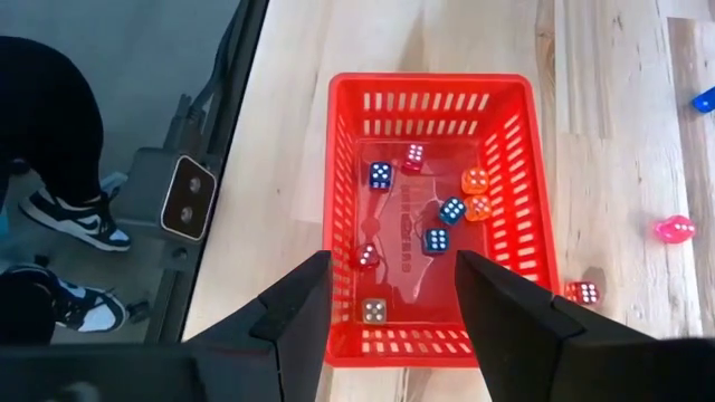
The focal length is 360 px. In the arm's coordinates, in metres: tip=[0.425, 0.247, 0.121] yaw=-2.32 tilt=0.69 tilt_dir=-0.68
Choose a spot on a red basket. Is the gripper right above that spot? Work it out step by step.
Red basket: pixel (514, 83)
Where the gripper would land: (394, 293)
Gap right in the picture ≈ 0.069 m
Gap up in the picture ≈ 0.111 m
Picture right, in the arm's axes = (cos(yaw), sin(yaw)) = (cos(-2.32), sin(-2.32)) = (-0.681, -0.732)
Picture up, in the arm's axes = (-sin(yaw), cos(yaw)) = (0.732, -0.681)
Move = gap right * picture right + gap up * picture up = 0.069 * (-0.681, -0.732) + 0.111 * (0.732, -0.681) = (0.034, -0.126) m
Goal = tip + move = (0.425, 0.247) + (0.034, -0.126) = (0.459, 0.121) m
Length of the move = sqrt(0.034^2 + (-0.126)^2) = 0.131 m
Lined up (within 0.02 m)? 0.131 >= 0.02, so no
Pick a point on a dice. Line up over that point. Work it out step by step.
Dice: pixel (438, 239)
Where the gripper would land: (394, 293)
Gap right in the picture ≈ 0.028 m
Gap up in the picture ≈ 0.032 m
Picture right, in the arm's axes = (cos(yaw), sin(yaw)) = (cos(-2.32), sin(-2.32)) = (-0.681, -0.732)
Picture up, in the arm's axes = (-sin(yaw), cos(yaw)) = (0.732, -0.681)
Move = gap right * picture right + gap up * picture up = 0.028 * (-0.681, -0.732) + 0.032 * (0.732, -0.681) = (0.004, -0.042) m
Goal = tip + move = (0.425, 0.247) + (0.004, -0.042) = (0.429, 0.205) m
Length of the move = sqrt(0.004^2 + (-0.042)^2) = 0.042 m
Lined up before moving (within 0.02 m)? 0.042 >= 0.02, so no
